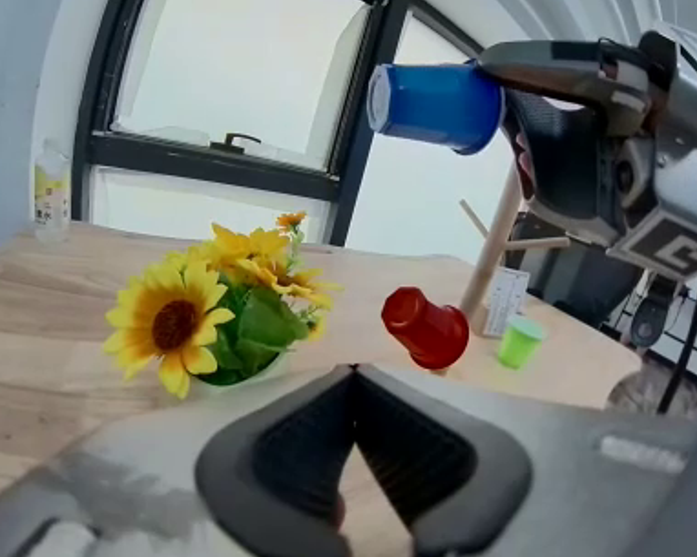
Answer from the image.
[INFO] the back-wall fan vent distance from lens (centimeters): not in this picture
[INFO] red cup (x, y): (x=424, y=327)
